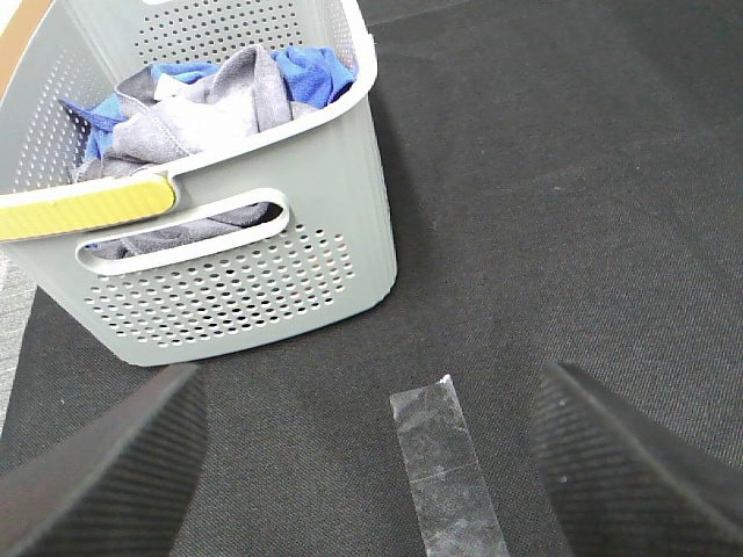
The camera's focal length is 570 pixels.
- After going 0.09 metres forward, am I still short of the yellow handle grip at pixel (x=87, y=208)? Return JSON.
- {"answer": true}
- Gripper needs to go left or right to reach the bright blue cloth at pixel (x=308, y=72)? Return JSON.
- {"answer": "left"}
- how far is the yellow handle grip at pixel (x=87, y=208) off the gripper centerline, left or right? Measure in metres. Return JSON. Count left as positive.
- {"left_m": 0.14}
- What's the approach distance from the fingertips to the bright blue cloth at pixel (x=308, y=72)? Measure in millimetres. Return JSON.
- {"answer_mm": 424}
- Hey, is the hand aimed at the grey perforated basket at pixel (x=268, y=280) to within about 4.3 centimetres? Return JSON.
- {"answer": false}
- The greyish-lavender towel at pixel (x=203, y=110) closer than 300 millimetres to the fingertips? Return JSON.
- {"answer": false}
